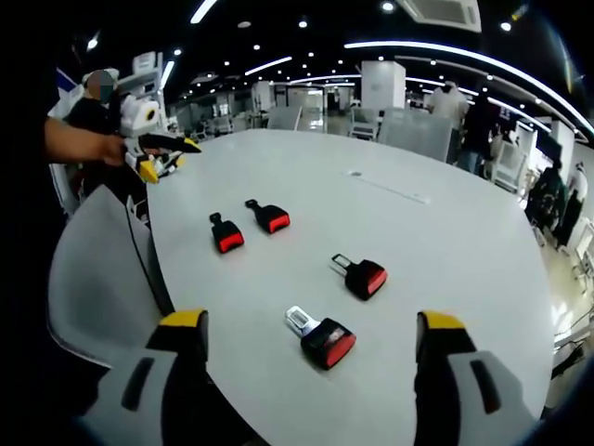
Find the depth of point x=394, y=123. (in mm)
Somewhere near 1004 millimeters.
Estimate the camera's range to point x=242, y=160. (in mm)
Somewhere near 816 millimeters.
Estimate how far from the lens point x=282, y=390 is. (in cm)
It's roughly 15.7 centimeters from the lens.
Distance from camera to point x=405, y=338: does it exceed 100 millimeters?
yep
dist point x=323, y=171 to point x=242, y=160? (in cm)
My estimate is 39.5 centimeters.
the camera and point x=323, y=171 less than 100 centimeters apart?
yep
